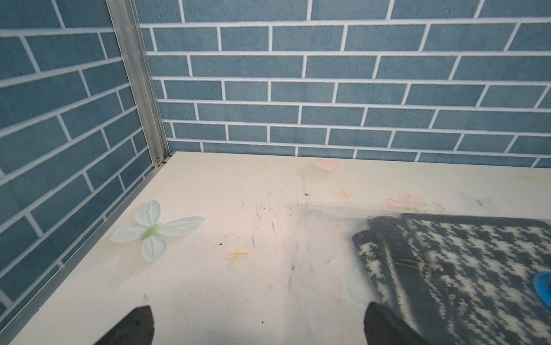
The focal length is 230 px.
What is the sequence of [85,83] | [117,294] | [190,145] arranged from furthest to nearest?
[190,145] → [85,83] → [117,294]

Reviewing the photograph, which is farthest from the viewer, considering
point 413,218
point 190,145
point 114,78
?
point 190,145

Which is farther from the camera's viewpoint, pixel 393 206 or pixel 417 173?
pixel 417 173

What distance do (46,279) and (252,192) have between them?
0.29 metres

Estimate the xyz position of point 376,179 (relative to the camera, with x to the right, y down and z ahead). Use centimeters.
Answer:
(16.9, 1.3, 39.7)

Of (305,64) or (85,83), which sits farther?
(305,64)

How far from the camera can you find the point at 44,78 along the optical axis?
26.2 centimetres

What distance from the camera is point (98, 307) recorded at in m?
0.20

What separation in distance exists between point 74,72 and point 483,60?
626 millimetres

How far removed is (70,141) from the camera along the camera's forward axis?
29.8 cm

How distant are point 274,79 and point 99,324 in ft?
1.35

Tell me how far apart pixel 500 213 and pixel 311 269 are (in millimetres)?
297

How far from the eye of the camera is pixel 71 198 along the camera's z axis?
0.30 m

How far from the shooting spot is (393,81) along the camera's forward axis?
42.2 centimetres

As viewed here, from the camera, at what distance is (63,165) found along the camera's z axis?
0.949ft

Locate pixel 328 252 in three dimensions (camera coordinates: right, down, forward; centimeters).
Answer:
(6.1, 8.9, 26.9)

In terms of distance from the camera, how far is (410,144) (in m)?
0.47

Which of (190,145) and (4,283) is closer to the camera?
(4,283)

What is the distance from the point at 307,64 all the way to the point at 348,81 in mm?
80

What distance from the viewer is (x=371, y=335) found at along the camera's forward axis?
0.09 m

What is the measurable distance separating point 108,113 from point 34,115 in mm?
119

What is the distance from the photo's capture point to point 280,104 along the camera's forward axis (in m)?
0.46

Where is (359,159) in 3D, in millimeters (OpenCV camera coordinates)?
(160, -22, 453)
